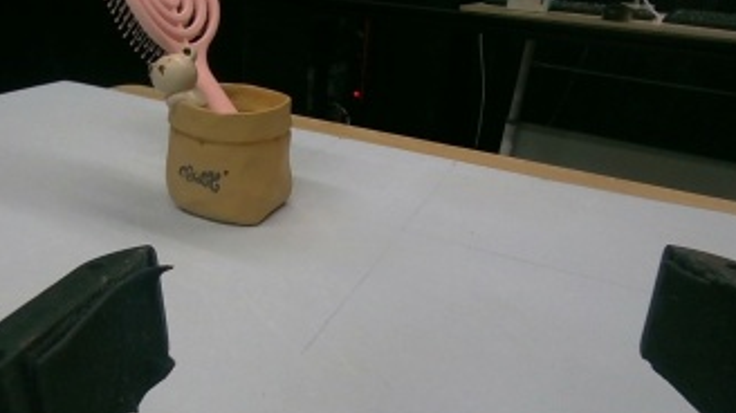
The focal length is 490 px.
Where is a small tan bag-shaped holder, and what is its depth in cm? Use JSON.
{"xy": [230, 182], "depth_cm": 30.6}
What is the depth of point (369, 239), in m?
0.32
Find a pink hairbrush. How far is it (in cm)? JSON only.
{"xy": [167, 12], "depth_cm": 30.2}
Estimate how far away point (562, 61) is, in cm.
151.5
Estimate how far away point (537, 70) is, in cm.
155.6
